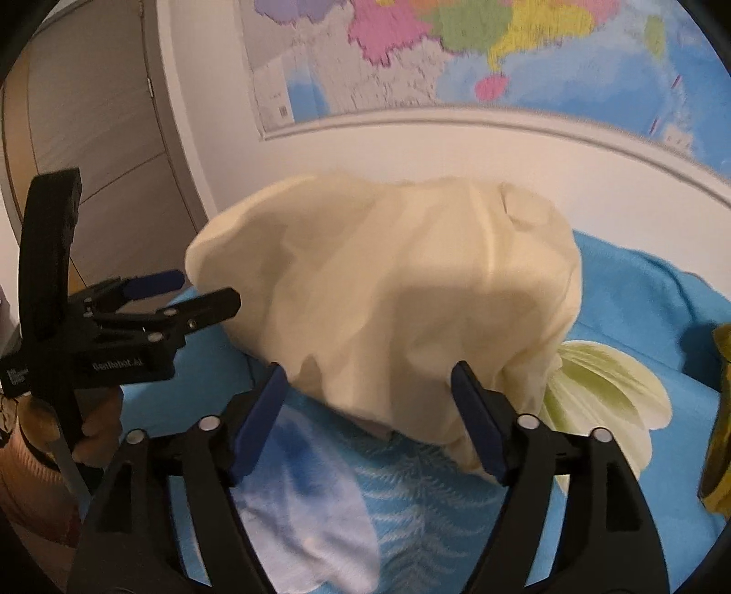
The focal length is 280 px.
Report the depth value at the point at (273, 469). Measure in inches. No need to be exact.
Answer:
around 6 in
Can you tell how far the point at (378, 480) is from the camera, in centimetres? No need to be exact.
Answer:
around 14 cm
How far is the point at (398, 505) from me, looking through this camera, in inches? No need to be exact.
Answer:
around 5 in
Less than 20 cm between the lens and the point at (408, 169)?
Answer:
no
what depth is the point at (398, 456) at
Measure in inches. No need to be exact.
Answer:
around 6 in
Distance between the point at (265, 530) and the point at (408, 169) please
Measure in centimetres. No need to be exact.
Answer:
around 37 cm
